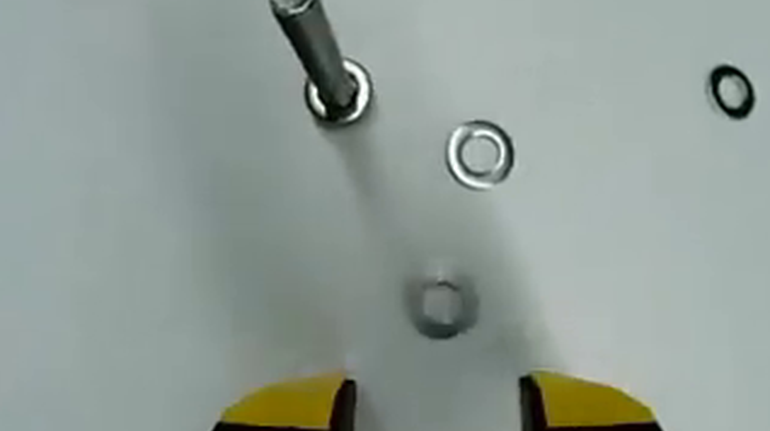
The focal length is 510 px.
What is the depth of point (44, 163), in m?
0.15
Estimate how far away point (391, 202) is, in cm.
14.3
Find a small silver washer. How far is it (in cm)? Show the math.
Location: (480, 153)
Edge pixels: (446, 156), (514, 156)
Span in pixels = 514 - 446 = 68 px
True span ≈ 1.9 cm
Distance = focal length × true span / span in pixels = 510 × 1.9 / 68 = 14.2 cm
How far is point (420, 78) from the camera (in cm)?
15.2
